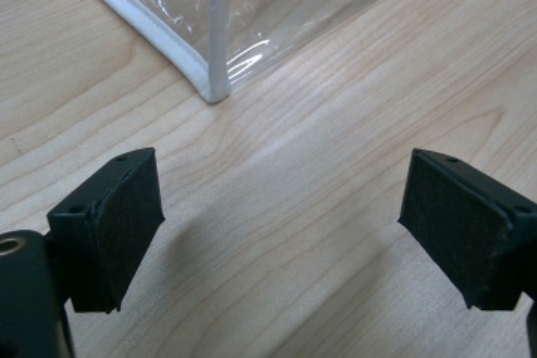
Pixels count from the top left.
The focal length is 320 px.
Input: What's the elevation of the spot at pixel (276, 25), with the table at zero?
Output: 0.000 m
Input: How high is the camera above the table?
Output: 0.111 m
